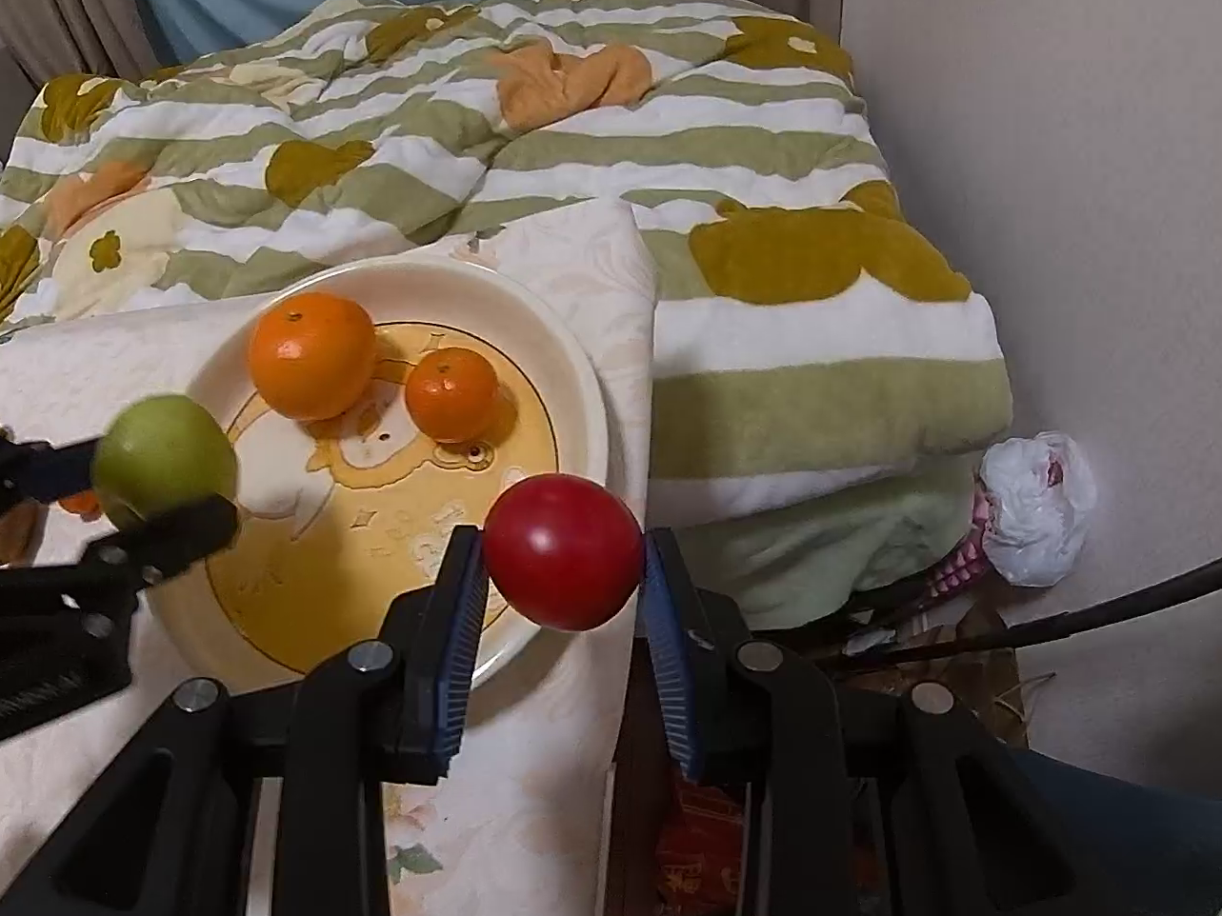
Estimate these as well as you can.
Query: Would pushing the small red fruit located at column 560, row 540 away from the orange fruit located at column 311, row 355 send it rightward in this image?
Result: yes
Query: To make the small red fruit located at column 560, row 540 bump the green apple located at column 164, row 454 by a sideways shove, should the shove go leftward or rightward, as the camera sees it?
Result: leftward
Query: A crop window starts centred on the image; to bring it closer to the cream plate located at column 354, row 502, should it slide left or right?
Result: left
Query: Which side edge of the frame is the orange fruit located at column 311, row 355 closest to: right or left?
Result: left
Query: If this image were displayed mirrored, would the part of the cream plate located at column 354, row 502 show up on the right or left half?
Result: right
